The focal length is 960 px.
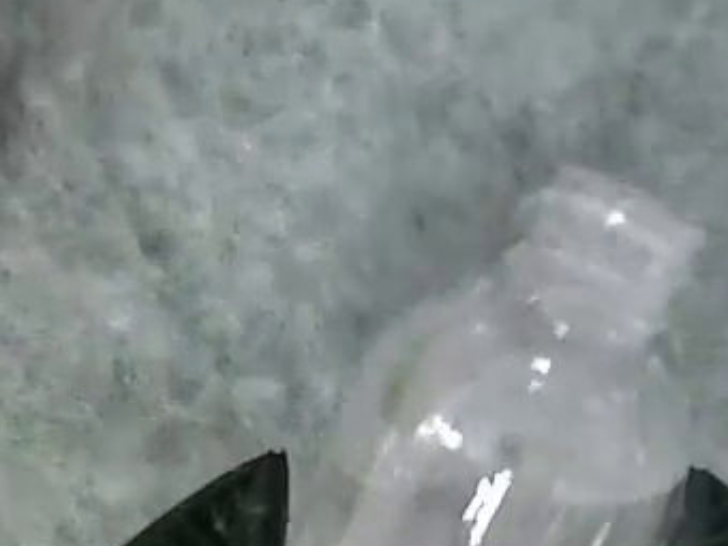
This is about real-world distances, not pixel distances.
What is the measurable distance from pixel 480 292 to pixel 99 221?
52mm

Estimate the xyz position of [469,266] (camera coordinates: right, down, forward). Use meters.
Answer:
(0.015, -0.001, 0.132)

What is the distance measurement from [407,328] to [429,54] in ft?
0.121

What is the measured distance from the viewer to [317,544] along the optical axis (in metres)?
0.138

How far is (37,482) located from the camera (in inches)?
5.69

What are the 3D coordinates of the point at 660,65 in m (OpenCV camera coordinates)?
(0.038, -0.026, 0.123)

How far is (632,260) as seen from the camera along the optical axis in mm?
130

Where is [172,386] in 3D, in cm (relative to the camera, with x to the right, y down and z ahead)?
(-2.7, 1.6, 13.9)

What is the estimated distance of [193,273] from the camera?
0.437 feet

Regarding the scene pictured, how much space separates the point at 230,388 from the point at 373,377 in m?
0.021

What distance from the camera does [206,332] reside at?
0.446 ft

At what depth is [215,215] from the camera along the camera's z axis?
0.131m

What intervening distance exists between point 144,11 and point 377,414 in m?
0.060

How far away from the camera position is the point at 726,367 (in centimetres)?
13.6

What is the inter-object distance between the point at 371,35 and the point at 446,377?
0.045m

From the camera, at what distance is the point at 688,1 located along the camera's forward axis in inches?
4.75

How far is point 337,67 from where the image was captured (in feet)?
0.408
